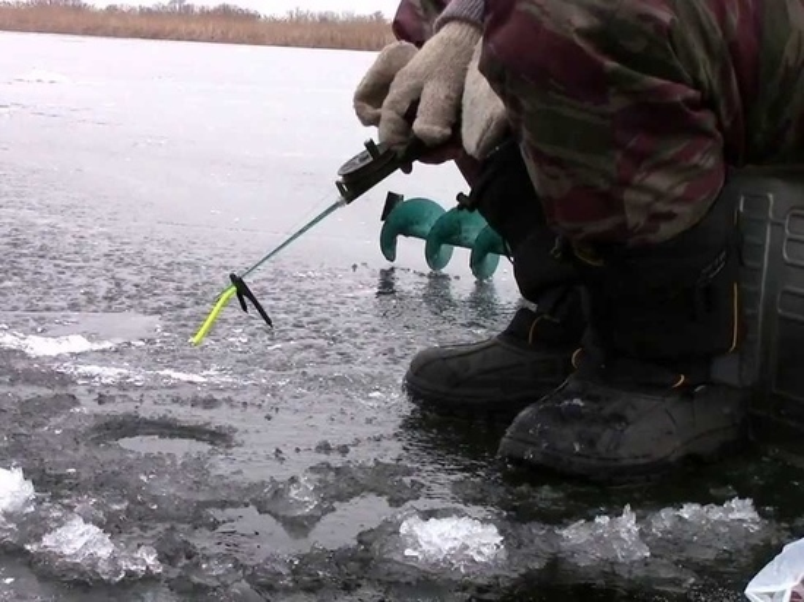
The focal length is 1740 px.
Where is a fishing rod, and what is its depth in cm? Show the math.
Position in the image: (348, 192)
Edge pixels: (190, 341), (418, 139)
Size in pixels = sqrt((418 - 190)^2 + (341 - 139)^2) = 305 px
Actual size: about 39.1 cm
Distance = focal length * actual size / size in pixels = 1740 * 39.1 / 305 = 223.1 cm
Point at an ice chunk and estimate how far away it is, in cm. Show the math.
Position in the image: (94, 553)
Edge pixels: (27, 545), (161, 569)
Size in pixels = sqrt((161 - 27)^2 + (569 - 545)^2) = 136 px
Actual size: about 13.5 cm
Distance = focal length * actual size / size in pixels = 1740 * 13.5 / 136 = 172.7 cm
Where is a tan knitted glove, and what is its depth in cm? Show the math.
Position in the image: (430, 88)
Edge pixels: (396, 145), (468, 24)
Size in pixels = sqrt((468 - 396)^2 + (145 - 24)^2) = 141 px
Actual size: about 17.3 cm
Distance = focal length * actual size / size in pixels = 1740 * 17.3 / 141 = 213.5 cm
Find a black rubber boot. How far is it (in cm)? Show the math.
Position in the image: (645, 363)
Edge pixels: (581, 477), (733, 208)
Size in pixels = sqrt((733 - 581)^2 + (477 - 208)^2) = 309 px
Actual size: about 35.7 cm
Distance = focal length * actual size / size in pixels = 1740 * 35.7 / 309 = 201.0 cm
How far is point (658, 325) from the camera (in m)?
2.010
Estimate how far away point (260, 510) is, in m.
1.858
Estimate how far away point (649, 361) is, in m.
2.041
